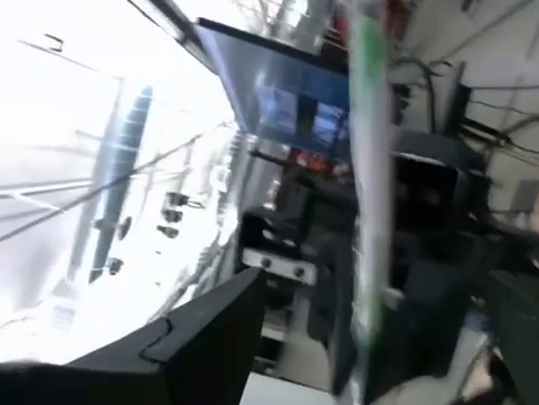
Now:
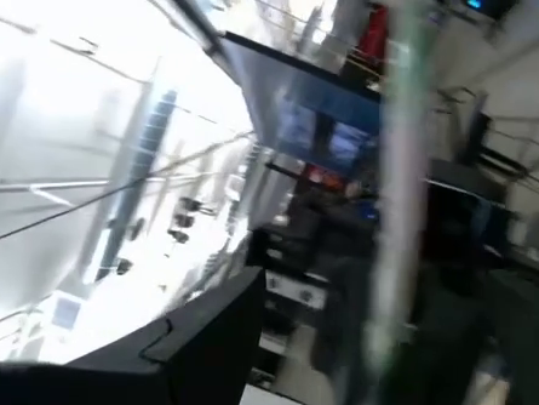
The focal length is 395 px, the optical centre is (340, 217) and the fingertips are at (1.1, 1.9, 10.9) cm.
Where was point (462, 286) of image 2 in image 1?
[446, 252]
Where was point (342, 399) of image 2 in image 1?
[334, 367]
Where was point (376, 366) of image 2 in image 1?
[363, 339]
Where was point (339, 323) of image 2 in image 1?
[330, 298]
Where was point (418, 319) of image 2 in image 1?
[403, 286]
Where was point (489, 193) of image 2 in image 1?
[467, 162]
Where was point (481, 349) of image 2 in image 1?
[467, 310]
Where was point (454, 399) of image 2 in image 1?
[444, 356]
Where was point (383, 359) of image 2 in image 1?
[368, 331]
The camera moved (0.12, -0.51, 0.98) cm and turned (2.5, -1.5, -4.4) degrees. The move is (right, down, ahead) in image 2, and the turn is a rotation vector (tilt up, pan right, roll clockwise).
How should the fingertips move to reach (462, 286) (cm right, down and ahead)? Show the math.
Match in image 1: (446, 252)
Lens distortion: small
With the camera's turn undone = (446, 252) rotated by (-2.5, 1.5, 4.4) degrees = (454, 278)
Shift in x = 454 - 462 = -8 px, too small to triangulate
Estimated depth ~ 18.2 cm
Right of the camera = (x - centre x) * depth / focal length = (462 - 340) * 18.2 / 395 = 5.6 cm
Down from the camera = (y - centre y) * depth / focal length = (286 - 217) * 18.2 / 395 = 3.2 cm
Offset = (right, down, depth) - fingertips = (5.6, 3.2, 18.2) - (1.1, 1.9, 10.9) = (4.5, 1.3, 7.3) cm
Between the fingers? no
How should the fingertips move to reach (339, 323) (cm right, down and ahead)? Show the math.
Match in image 1: (330, 298)
Lens distortion: small
With the camera's turn undone = (330, 298) rotated by (-2.5, 1.5, 4.4) degrees = (333, 315)
Shift in y = 315 - 323 = -8 px, too small to triangulate
Estimated depth ~ 18.3 cm
Right of the camera = (x - centre x) * depth / focal length = (339 - 340) * 18.3 / 395 = 0.0 cm
Down from the camera = (y - centre y) * depth / focal length = (323 - 217) * 18.3 / 395 = 4.9 cm
Offset = (right, down, depth) - fingertips = (0.0, 4.9, 18.3) - (1.1, 1.9, 10.9) = (-1.1, 3.0, 7.4) cm
Between the fingers? no
